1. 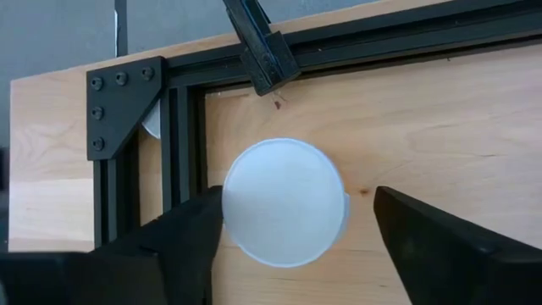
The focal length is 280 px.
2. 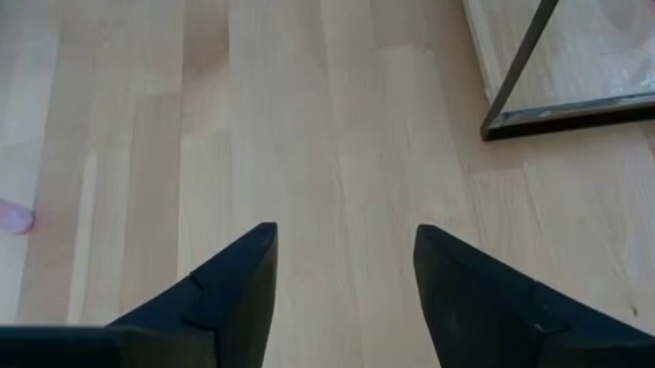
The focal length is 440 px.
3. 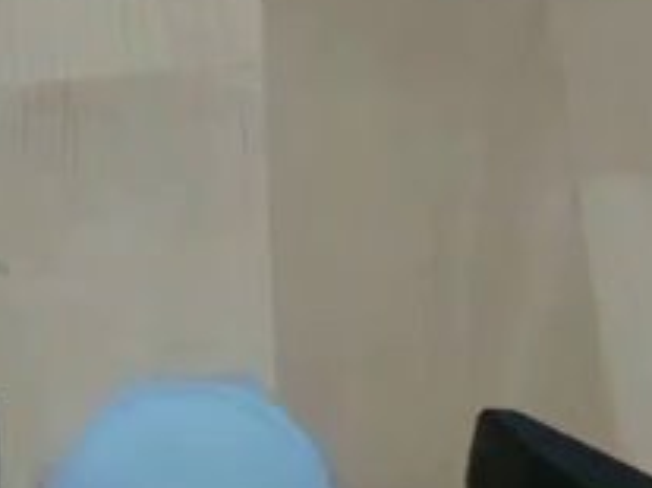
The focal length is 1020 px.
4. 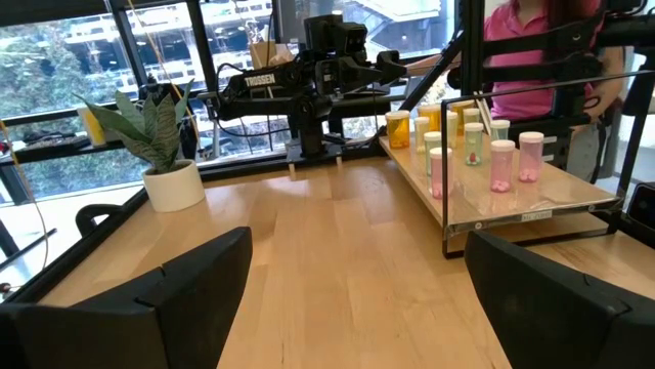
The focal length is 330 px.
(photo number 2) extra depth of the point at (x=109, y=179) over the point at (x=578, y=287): 2.8 inches.
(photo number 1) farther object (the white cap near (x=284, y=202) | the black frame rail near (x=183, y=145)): The black frame rail.
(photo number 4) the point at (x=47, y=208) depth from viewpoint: 117.6 inches.
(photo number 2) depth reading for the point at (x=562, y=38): 13.1 inches.
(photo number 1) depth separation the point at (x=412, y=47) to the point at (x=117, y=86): 1.6 inches.
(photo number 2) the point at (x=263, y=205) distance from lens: 14.3 inches.
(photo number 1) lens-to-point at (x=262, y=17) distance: 5.7 inches.
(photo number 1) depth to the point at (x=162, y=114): 6.6 inches.
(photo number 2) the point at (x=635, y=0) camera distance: 13.2 inches.
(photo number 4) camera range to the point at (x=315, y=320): 12.7 inches.
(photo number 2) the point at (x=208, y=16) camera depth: 17.3 inches.
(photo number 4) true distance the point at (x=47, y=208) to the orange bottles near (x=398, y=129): 141.6 inches.
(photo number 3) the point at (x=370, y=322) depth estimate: 6.1 inches.
